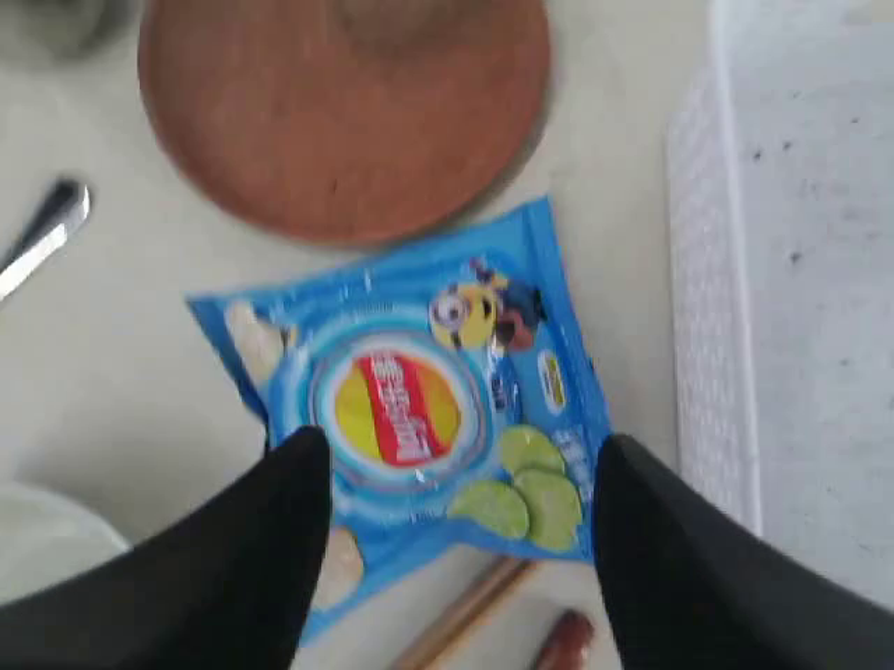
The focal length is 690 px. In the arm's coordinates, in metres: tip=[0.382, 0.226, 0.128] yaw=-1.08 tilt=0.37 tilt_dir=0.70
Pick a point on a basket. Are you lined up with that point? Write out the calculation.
Basket: pixel (810, 210)
Spot straight below the gripper: (472, 396)
Offset right in the image ≈ 0.122 m
Offset up in the image ≈ 0.072 m
Image right, in the arm's axes = (cos(yaw), sin(yaw)) = (cos(-1.08), sin(-1.08)) = (0.471, -0.882)
Image up, in the arm's axes = (-sin(yaw), cos(yaw)) = (0.882, 0.471)
Move = offset right × image right + offset up × image up = 0.122 × (0.471, -0.882) + 0.072 × (0.882, 0.471) = (0.121, -0.074) m
New position = tip + move = (0.382, 0.226) + (0.121, -0.074) = (0.503, 0.152) m
Distance to move = √(0.121² + (-0.074)²) = 0.142 m
Lined up (within 0.02 m)? 0.142 ≥ 0.02, so no
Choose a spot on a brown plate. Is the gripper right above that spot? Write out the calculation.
Brown plate: pixel (342, 110)
Spot straight below the gripper: (472, 396)
Offset right in the image ≈ -0.052 m
Offset up in the image ≈ 0.110 m
Image right, in the arm's axes = (cos(yaw), sin(yaw)) = (cos(-1.08), sin(-1.08)) = (0.471, -0.882)
Image up, in the arm's axes = (-sin(yaw), cos(yaw)) = (0.882, 0.471)
Move = offset right × image right + offset up × image up = -0.052 × (0.471, -0.882) + 0.110 × (0.882, 0.471) = (0.073, 0.098) m
New position = tip + move = (0.382, 0.226) + (0.073, 0.098) = (0.455, 0.324) m
Distance to move = √(0.073² + 0.098²) = 0.122 m
Lined up (within 0.02 m)? 0.122 ≥ 0.02, so no
